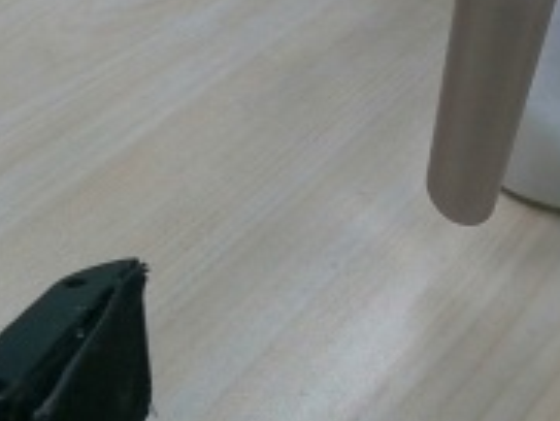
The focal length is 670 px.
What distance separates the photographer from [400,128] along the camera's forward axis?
0.689ft

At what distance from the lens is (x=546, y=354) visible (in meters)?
0.154

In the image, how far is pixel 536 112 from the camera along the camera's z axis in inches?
6.42

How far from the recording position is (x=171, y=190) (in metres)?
0.201

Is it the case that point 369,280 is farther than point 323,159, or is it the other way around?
point 323,159

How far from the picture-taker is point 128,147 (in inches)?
8.45

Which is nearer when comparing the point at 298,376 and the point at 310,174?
the point at 298,376

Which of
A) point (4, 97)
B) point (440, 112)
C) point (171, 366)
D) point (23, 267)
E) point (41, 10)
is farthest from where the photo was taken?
point (41, 10)

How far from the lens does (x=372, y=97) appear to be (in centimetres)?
22.1

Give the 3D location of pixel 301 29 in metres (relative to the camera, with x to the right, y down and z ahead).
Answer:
(0.009, -0.065, 0.248)

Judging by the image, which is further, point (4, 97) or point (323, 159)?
point (4, 97)

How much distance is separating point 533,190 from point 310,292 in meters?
0.067

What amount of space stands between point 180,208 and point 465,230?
0.264 ft

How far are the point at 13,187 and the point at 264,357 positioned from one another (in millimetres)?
96

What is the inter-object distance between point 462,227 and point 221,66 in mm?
105

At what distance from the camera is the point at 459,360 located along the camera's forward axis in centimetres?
15.6

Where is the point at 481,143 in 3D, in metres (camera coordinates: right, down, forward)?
(0.041, -0.014, 0.135)

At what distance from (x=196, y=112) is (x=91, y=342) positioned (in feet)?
0.499

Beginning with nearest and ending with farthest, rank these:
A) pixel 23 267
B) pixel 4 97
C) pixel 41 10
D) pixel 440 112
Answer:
1. pixel 440 112
2. pixel 23 267
3. pixel 4 97
4. pixel 41 10

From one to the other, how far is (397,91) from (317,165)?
43 millimetres

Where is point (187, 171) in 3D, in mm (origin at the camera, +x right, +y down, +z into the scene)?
(-27, -11, 205)

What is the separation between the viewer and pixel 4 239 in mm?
193

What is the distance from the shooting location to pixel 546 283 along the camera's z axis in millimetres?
168
